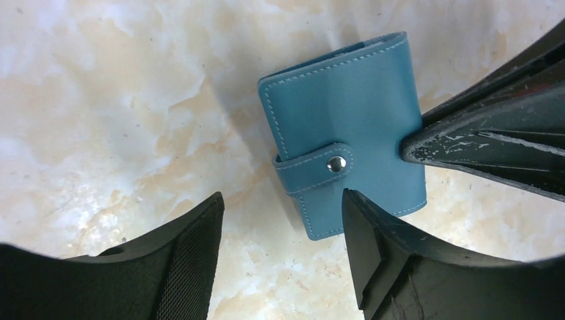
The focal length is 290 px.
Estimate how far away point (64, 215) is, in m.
0.153
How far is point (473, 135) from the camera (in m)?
0.135
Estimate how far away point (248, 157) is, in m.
0.174
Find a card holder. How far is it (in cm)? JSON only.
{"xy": [340, 100], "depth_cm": 13.5}
